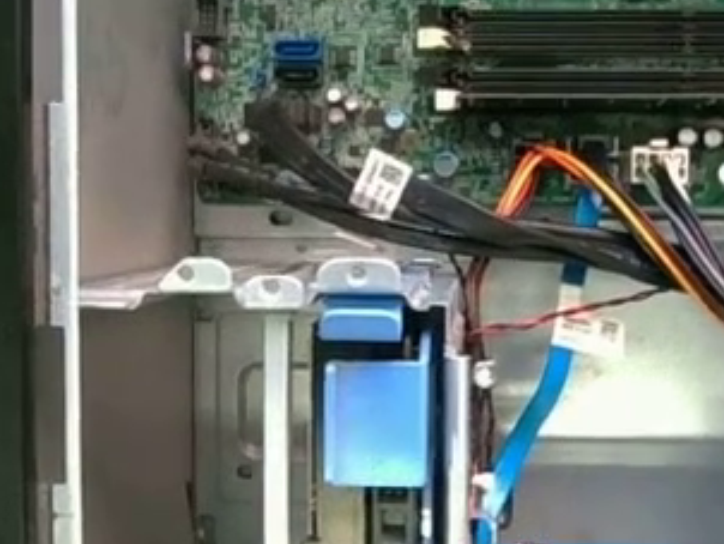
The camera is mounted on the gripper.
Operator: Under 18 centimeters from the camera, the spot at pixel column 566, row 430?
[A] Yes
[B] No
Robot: B
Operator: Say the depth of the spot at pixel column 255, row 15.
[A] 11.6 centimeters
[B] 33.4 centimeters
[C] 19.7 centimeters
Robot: B
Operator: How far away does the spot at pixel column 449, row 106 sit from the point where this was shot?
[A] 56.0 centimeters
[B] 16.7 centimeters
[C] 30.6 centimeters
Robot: C
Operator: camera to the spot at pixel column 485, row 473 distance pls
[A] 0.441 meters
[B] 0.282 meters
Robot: B
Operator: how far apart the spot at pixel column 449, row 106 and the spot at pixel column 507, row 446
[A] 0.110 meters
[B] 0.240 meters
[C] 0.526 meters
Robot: A
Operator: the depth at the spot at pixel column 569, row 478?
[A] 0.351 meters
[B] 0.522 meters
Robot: A
